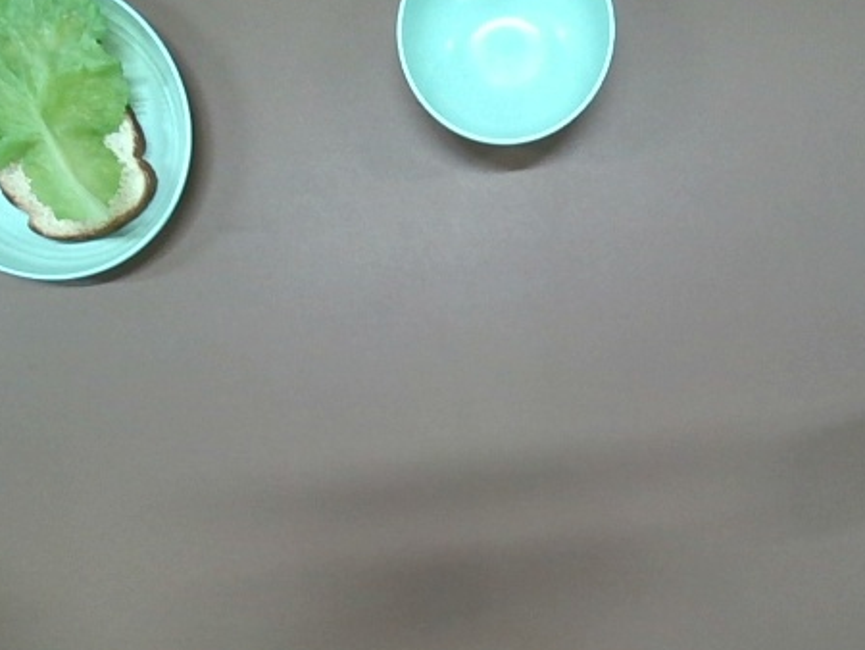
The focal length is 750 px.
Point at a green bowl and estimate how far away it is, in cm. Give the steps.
Position in the image: (506, 22)
Endpoints: (398, 42), (614, 42)
Span in pixels = 614 - 398 = 216 px
Real span ~ 13.4 cm
Distance from the camera = focal length * real span / span in pixels = 750 * 13.4 / 216 = 46.5 cm
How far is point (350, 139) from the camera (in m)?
0.51
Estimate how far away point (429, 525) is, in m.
0.55
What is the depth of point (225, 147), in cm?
51.2
